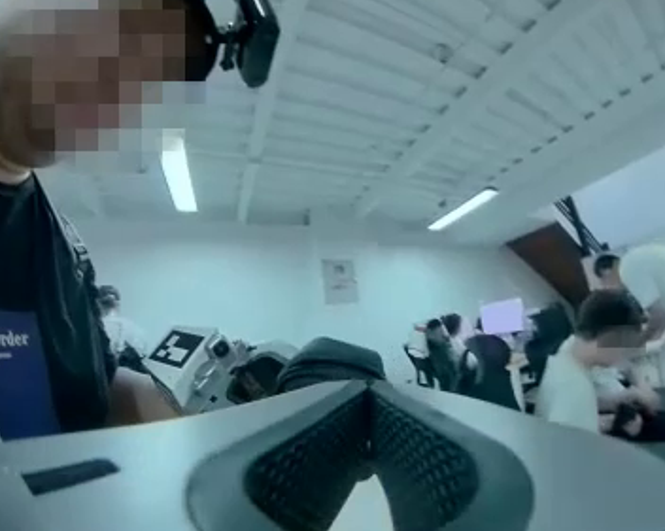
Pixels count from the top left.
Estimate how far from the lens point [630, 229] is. 4.070 m
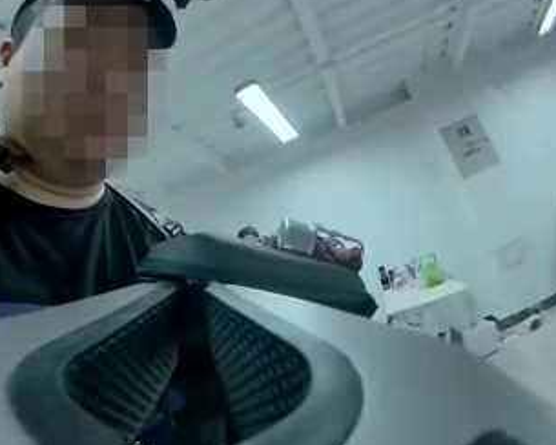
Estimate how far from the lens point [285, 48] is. 2.078 m
